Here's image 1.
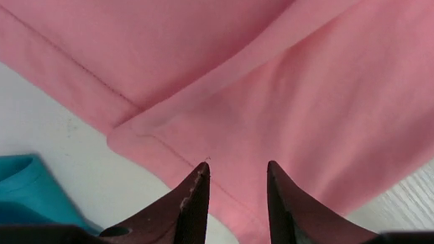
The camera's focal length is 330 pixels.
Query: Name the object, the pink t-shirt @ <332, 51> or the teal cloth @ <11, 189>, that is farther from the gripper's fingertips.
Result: The teal cloth
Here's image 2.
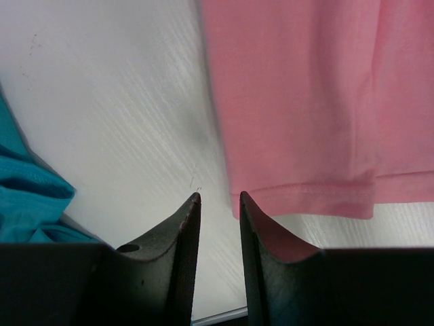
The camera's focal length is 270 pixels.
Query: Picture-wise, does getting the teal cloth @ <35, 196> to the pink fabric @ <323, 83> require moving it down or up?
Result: Up
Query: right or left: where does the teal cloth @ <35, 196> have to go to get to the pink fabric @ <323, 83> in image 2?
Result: Right
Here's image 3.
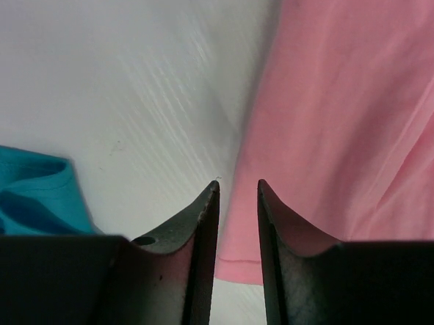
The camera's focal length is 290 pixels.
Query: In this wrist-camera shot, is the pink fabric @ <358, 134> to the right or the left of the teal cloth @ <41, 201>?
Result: Right
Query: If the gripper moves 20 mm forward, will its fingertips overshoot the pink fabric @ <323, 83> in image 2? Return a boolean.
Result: False
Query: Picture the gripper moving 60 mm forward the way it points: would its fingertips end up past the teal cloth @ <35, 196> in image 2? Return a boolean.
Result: True
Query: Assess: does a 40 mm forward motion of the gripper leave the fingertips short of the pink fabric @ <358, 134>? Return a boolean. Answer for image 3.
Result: False
